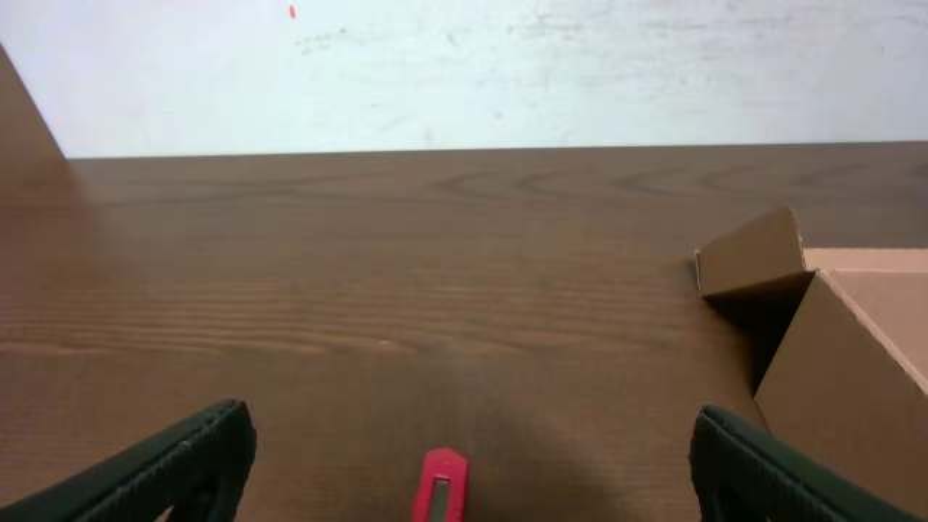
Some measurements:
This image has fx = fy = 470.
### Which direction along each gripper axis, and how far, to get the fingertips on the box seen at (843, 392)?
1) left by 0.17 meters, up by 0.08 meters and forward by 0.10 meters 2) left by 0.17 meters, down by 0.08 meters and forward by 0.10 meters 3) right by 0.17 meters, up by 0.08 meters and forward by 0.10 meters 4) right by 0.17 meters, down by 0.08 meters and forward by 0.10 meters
4) right by 0.17 meters, down by 0.08 meters and forward by 0.10 meters

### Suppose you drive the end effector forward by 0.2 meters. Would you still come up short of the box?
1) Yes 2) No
2) No

